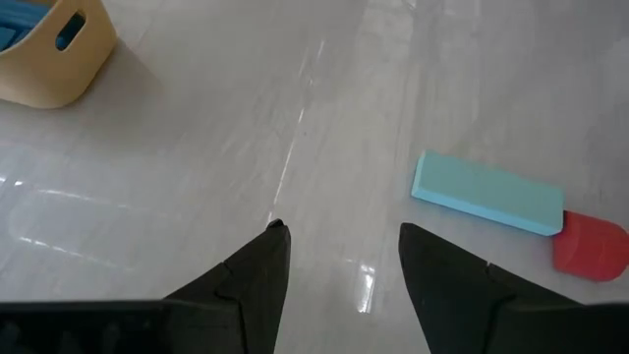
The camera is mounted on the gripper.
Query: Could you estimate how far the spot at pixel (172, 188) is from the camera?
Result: 20.9 centimeters
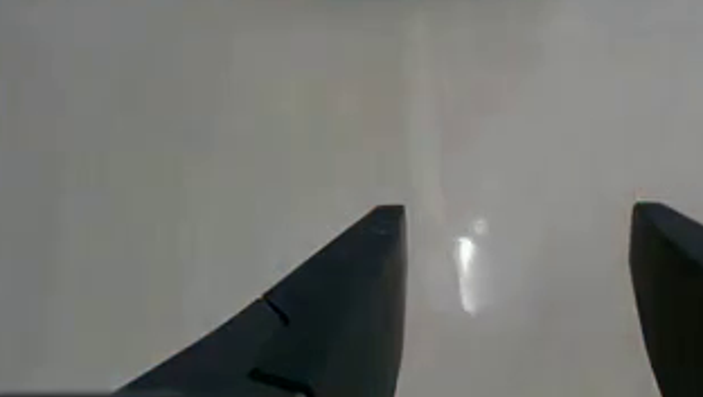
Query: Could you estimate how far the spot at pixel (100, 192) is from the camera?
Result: 26.2 centimeters
